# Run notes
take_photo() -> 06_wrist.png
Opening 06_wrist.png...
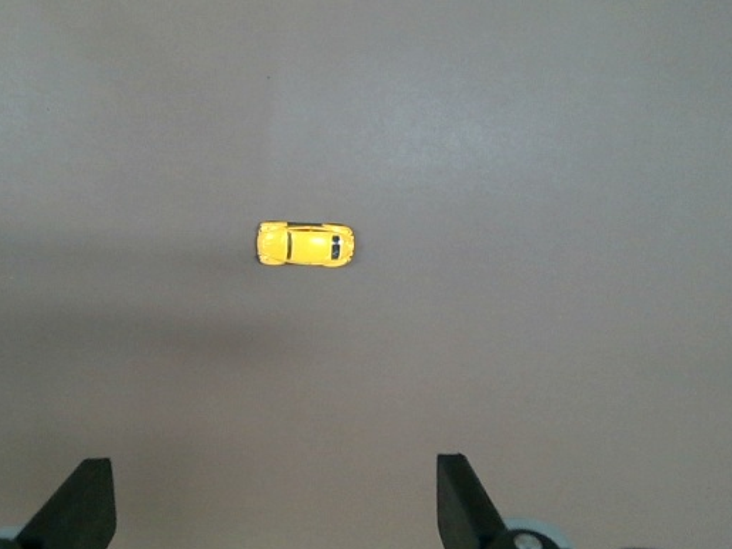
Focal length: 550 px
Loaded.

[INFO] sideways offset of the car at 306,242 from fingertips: Right by 7 mm
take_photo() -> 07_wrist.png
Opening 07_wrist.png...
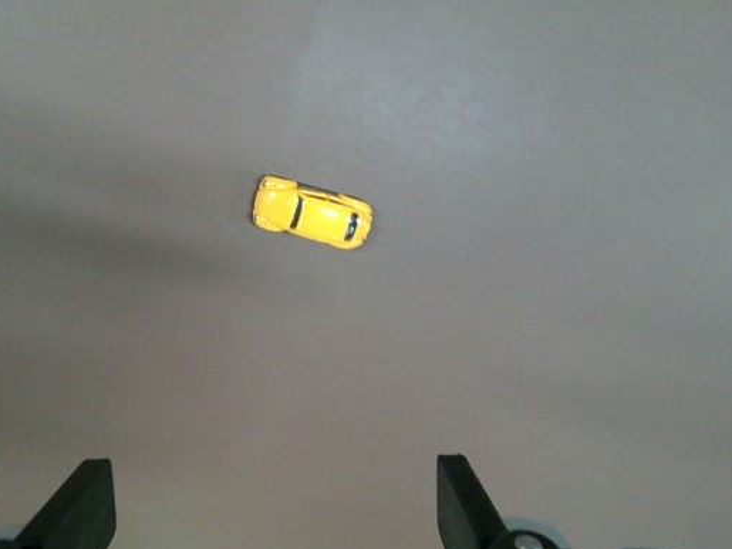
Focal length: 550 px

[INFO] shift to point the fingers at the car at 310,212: Right by 11 mm, up by 67 mm
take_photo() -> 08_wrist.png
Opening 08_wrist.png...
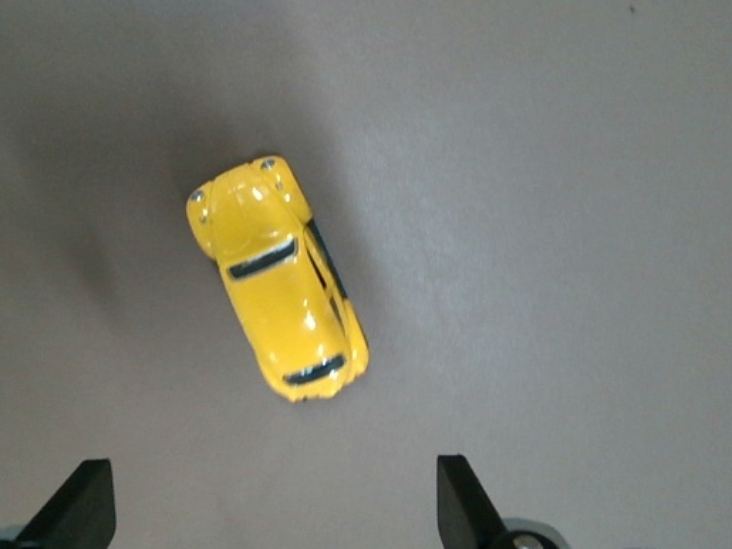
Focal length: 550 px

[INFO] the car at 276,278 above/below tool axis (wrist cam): Up by 50 mm
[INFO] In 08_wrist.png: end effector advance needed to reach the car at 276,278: 40 mm
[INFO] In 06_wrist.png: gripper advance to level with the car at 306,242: 422 mm
